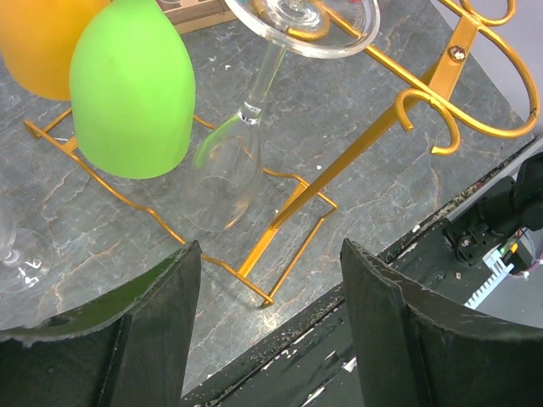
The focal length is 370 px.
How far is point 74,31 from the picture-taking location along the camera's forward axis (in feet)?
0.727

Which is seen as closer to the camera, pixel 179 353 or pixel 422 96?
pixel 179 353

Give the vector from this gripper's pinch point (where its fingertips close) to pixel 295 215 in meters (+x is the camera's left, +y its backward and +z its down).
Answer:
(-0.033, -0.351, -0.002)

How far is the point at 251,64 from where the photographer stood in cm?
56.3

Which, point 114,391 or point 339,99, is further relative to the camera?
point 339,99

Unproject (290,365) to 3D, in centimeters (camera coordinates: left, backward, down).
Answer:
(-2.3, -43.2, 19.2)

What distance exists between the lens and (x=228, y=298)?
17.28 inches

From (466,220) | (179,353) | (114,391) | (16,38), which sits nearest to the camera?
(114,391)

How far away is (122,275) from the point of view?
0.413 metres

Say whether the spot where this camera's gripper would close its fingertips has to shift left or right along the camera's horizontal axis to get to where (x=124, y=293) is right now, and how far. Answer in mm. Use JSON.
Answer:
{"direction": "left", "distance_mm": 37}

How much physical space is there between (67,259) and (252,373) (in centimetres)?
24.3

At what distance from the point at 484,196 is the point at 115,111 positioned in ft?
1.902

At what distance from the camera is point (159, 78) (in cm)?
20.9

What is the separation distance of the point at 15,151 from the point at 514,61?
484 mm

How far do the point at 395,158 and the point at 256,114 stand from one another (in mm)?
426

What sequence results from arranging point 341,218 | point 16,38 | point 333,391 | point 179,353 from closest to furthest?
point 179,353 < point 16,38 < point 333,391 < point 341,218

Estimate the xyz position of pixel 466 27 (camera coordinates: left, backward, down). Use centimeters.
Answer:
(-10.6, -19.8, -9.6)

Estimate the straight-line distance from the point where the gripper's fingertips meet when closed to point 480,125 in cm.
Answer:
11.1

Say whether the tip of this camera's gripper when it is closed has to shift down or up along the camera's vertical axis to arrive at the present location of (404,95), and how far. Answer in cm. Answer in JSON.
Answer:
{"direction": "up", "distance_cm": 6.5}

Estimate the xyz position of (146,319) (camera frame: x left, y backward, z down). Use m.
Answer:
(0.029, -0.084, 0.027)

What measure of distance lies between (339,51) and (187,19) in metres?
0.466

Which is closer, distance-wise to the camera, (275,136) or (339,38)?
(339,38)

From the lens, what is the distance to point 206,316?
42.5cm

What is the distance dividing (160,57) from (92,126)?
6.4 cm

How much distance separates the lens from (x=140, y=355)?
0.264 ft

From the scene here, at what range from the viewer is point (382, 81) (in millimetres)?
636

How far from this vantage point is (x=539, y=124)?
2.450 feet
